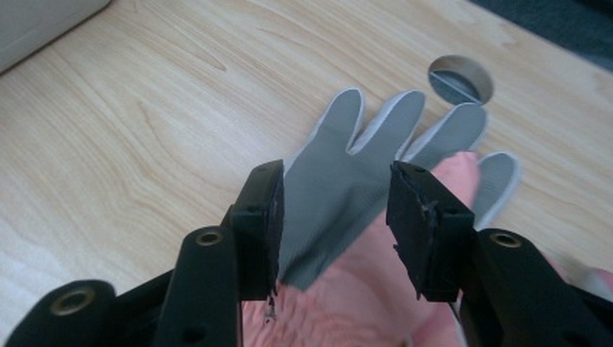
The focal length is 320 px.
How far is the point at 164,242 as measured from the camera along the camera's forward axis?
175 mm

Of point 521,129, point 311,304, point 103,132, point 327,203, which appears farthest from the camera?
point 521,129

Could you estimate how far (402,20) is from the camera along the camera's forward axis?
257 mm

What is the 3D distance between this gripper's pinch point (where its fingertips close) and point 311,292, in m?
0.041

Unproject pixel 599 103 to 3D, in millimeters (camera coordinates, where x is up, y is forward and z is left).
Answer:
(52, 233, -219)

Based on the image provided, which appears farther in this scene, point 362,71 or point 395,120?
point 362,71

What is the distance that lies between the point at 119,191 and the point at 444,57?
0.248m

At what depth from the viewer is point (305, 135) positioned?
0.208 meters

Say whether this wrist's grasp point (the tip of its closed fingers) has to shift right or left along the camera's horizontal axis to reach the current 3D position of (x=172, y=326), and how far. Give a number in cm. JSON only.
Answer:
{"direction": "left", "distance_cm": 2.9}

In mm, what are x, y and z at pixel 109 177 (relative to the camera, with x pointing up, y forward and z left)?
(-2, 189, 119)

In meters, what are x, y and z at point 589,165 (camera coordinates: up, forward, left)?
(0.005, 0.211, -0.192)

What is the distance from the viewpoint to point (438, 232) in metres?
0.070

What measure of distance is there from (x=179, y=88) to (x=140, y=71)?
0.107 ft

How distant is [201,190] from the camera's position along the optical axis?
0.189 meters

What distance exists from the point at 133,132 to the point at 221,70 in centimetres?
7.4

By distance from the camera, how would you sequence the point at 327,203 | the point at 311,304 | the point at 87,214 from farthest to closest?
the point at 87,214 > the point at 327,203 > the point at 311,304

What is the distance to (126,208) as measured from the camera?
182 mm

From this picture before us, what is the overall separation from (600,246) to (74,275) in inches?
11.90

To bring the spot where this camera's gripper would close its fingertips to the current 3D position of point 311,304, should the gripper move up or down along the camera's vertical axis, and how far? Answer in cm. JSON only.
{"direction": "down", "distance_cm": 4.4}

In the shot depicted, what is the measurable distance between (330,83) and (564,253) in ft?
0.597

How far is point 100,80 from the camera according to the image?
0.710ft

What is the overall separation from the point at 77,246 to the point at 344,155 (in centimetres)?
15.5

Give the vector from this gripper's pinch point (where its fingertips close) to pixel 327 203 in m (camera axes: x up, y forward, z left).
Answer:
(-0.008, 0.036, -0.001)

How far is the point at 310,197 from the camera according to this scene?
5.96 inches

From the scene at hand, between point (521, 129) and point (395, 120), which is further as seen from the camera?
point (521, 129)

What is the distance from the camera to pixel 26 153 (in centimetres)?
19.1

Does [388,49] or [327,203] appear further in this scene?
[388,49]
